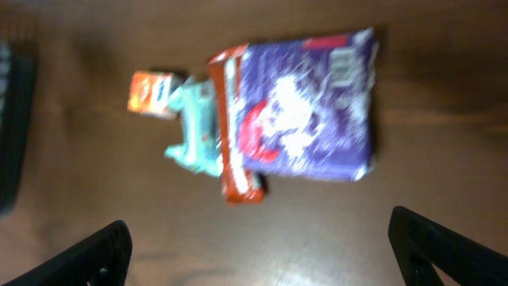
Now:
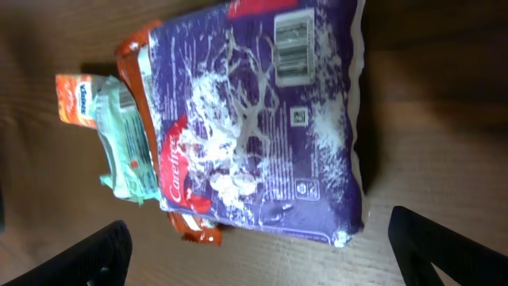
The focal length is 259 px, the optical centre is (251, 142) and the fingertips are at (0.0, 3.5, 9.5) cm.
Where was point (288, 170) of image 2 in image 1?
[333, 132]
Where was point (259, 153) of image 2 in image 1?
[316, 122]
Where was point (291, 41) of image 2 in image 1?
[341, 63]
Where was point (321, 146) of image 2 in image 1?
[353, 118]
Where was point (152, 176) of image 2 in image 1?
[214, 150]
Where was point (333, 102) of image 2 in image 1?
[361, 96]
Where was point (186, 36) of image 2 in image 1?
[272, 55]
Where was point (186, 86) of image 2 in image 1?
[268, 83]
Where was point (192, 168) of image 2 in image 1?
[265, 133]
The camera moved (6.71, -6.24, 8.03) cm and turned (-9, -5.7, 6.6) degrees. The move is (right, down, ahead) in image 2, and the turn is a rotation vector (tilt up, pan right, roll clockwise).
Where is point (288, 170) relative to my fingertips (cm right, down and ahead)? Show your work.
In image 1: (333, 132)
Lens distortion: small
Without the rotation = (333, 132) rotated by (9, 5.7, -6.6) degrees = (360, 78)
Disparity in y = 78 − 170 = -92 px
Pixels from centre = 78 − 142 = -64 px
Depth = (focal length × move down − pixels from centre × move ahead) / disparity = (259 × (-6.24) − (-64) × 8.03) / (-92) = (-1616.16 − (-513.92)) / (-92) = -1102.24 / (-92) = 12.0 cm
Right of the camera = (x − centre x) × depth / focal length = (288 − 251) × 12.0 / 259 = 1.7 cm
Down from the camera = (y − centre y) × depth / focal length = (170 − 142) × 12.0 / 259 = 1.3 cm
From the fingertips = (right, down, depth) − fingertips = (1.7, 1.3, 12.0) − (0.0, 3.5, 9.5) = (1.7, -2.2, 2.5) cm
Between the fingers? no
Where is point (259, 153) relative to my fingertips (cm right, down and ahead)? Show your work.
In image 1: (316, 122)
Lens distortion: small
Without the rotation = (316, 122) rotated by (9, 5.7, -6.6) degrees = (341, 70)
Disparity in y = 70 − 153 = -83 px
Pixels from centre = 70 − 142 = -72 px
Depth = (focal length × move down − pixels from centre × move ahead) / disparity = (259 × (-6.24) − (-72) × 8.03) / (-83) = (-1616.16 − (-578.16)) / (-83) = -1038 / (-83) = 12.5 cm
Right of the camera = (x − centre x) × depth / focal length = (259 − 251) × 12.5 / 259 = 0.4 cm
Down from the camera = (y − centre y) × depth / focal length = (153 − 142) × 12.5 / 259 = 0.5 cm
From the fingertips = (right, down, depth) − fingertips = (0.4, 0.5, 12.5) − (0.0, 3.5, 9.5) = (0.4, -3.0, 3.0) cm
Between the fingers? no
